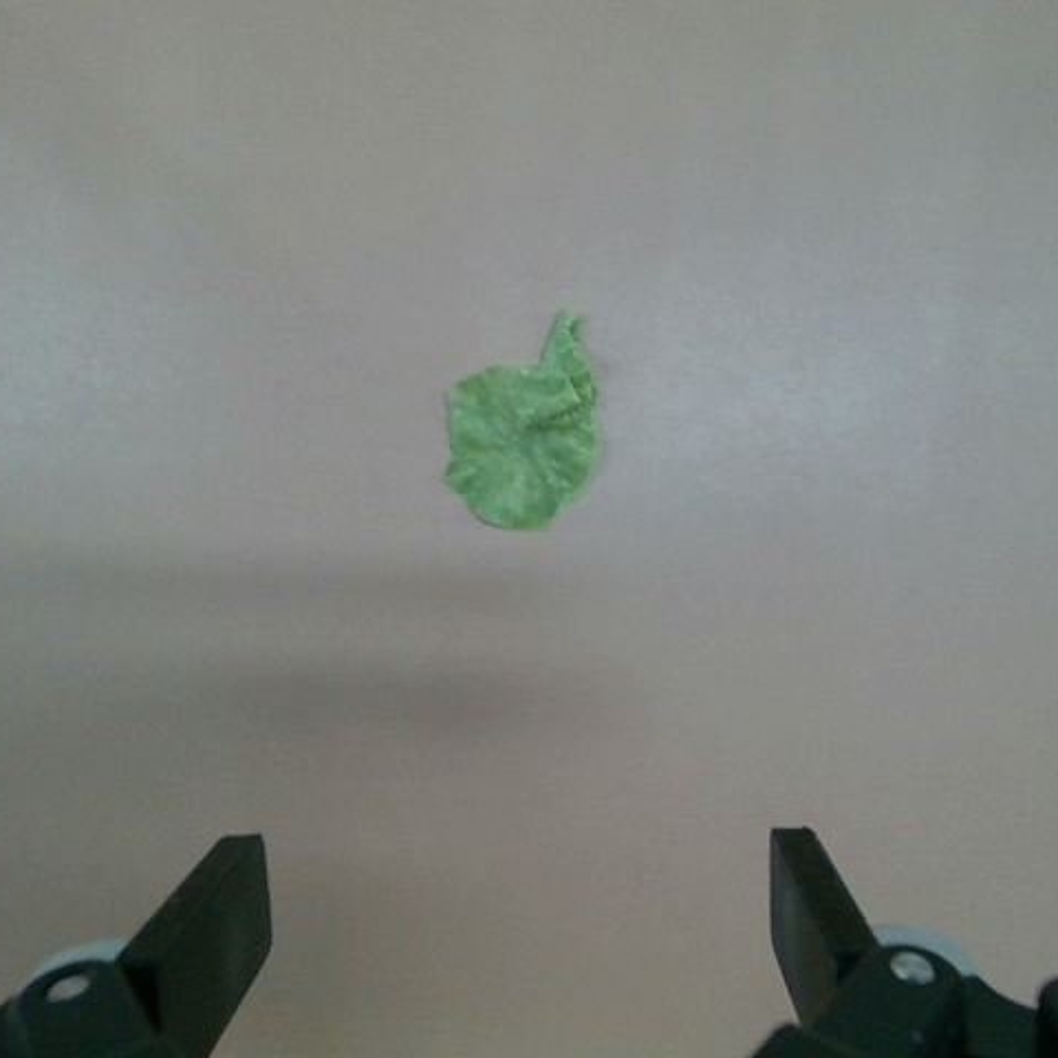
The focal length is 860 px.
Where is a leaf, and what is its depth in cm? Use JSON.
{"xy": [521, 424], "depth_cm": 58.4}
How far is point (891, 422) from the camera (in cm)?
58.1
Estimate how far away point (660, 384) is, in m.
0.583
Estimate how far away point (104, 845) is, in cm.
62.3
